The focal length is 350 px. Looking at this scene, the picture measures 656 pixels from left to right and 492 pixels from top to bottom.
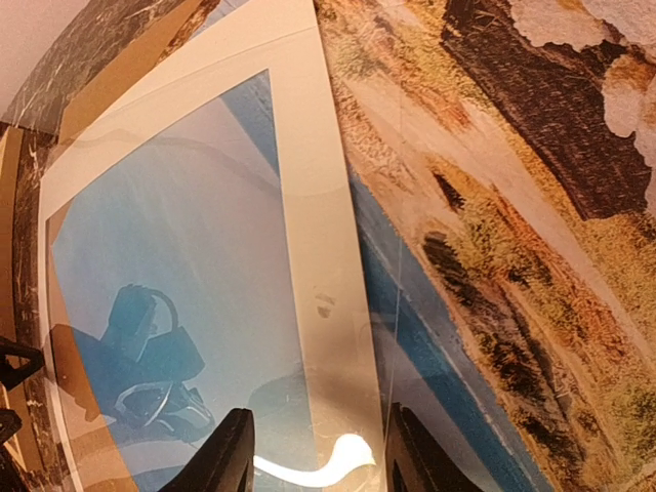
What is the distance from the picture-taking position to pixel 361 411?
10.4 centimetres

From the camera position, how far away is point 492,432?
0.085 metres

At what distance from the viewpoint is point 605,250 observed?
0.242ft

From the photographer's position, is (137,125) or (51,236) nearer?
(137,125)

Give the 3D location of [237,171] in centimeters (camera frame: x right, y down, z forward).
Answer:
(-3.3, -3.0, 13.5)

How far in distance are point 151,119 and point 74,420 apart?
0.237 m

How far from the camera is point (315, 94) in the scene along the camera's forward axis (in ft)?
0.396

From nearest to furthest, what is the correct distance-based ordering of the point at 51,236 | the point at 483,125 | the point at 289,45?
the point at 483,125 → the point at 289,45 → the point at 51,236

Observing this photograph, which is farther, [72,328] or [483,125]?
[72,328]

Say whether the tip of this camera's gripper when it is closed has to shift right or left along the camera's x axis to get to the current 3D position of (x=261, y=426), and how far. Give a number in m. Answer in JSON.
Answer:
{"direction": "left", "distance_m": 0.022}

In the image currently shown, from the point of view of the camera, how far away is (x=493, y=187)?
0.091m

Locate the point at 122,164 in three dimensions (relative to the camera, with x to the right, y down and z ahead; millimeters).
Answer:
(-116, -49, 182)

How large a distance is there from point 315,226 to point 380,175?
0.027 meters

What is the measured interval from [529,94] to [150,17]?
24.3 cm

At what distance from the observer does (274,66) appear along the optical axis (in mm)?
131

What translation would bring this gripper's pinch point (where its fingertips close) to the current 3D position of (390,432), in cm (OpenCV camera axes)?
(2.2, 0.6, 0.4)

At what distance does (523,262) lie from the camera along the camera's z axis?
0.085m

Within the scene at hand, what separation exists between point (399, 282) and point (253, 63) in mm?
110

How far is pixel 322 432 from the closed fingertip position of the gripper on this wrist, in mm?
21

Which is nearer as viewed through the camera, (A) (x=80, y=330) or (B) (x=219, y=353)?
(B) (x=219, y=353)

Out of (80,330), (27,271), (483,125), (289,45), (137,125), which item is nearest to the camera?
(483,125)

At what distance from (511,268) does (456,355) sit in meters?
0.029

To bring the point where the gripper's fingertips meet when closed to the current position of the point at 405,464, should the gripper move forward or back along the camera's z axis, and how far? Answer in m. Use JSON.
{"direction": "back", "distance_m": 0.018}

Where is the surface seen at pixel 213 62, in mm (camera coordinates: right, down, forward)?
(-51, -90, 150)

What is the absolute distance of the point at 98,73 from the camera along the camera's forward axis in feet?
0.738

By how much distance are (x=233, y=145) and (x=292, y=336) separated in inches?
3.15

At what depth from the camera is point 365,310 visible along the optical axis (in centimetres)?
10.7
